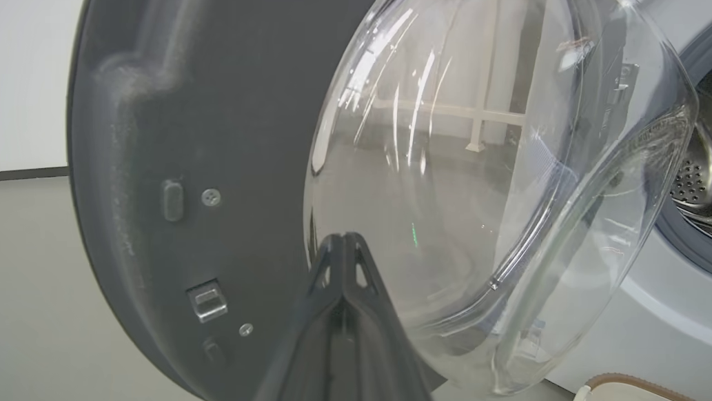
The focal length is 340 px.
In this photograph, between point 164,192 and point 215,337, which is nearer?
point 164,192

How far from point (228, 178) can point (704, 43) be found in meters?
0.428

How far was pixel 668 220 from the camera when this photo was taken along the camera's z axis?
1.245 ft

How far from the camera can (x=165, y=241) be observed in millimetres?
152

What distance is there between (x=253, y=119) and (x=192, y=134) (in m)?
0.026

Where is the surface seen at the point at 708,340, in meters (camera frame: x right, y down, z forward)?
(0.422, 0.168, 0.397)

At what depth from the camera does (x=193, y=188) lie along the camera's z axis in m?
0.150

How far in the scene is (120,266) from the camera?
150mm

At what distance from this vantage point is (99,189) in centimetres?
14.0

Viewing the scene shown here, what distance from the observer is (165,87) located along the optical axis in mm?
129

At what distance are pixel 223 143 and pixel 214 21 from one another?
49mm

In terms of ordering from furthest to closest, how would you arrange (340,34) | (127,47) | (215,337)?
(215,337) > (340,34) > (127,47)

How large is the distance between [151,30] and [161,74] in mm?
17

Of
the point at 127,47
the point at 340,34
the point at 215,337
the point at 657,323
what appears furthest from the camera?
the point at 657,323

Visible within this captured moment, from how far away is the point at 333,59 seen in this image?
0.152 metres

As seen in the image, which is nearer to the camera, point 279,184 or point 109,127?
point 109,127

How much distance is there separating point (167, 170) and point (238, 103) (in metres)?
0.041

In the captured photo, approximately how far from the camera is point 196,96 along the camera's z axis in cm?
13.6

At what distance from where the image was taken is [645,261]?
1.358 ft

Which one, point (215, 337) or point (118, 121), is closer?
point (118, 121)

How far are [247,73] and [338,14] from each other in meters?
0.049

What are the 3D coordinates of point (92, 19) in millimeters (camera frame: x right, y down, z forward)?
(-102, -70, 124)

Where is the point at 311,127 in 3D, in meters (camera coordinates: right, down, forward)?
(-0.021, -0.035, 0.160)
